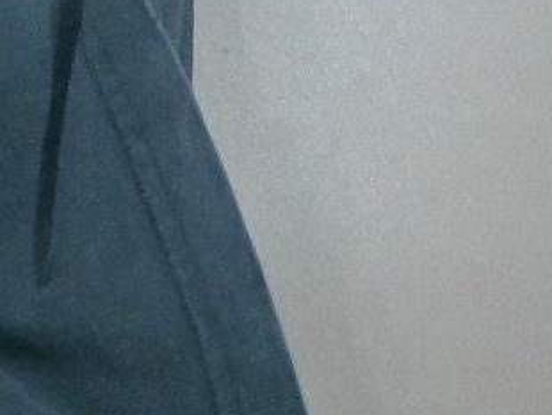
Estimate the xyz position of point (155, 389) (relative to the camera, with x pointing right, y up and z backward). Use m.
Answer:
(-0.031, -0.047, -0.212)

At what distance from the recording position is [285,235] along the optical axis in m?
0.251

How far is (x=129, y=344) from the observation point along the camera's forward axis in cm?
21.3

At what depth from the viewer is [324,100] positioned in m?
0.271

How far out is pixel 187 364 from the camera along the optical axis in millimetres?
214

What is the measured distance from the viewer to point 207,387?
0.213 meters

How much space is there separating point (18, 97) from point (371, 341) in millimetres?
126

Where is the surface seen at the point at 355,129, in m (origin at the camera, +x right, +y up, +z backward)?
(0.026, 0.025, -0.270)

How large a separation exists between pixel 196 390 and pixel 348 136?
10.0 cm

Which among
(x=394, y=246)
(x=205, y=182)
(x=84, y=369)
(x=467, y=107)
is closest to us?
(x=84, y=369)

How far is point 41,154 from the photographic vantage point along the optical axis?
0.232 meters

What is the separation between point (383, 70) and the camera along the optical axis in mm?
281

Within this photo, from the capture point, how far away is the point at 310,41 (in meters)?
0.278

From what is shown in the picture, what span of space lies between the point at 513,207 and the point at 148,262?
125 mm

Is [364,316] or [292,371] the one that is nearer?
[292,371]

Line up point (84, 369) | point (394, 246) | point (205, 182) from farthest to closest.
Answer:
point (394, 246) → point (205, 182) → point (84, 369)

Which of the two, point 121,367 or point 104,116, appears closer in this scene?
point 121,367

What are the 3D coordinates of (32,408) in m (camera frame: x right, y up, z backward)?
(-0.061, -0.051, -0.204)

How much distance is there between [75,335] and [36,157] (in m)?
0.054

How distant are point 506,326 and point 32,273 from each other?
0.144 meters

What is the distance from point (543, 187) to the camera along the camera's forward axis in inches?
11.00

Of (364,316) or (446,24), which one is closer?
(364,316)

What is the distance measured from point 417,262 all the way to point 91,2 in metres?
0.129
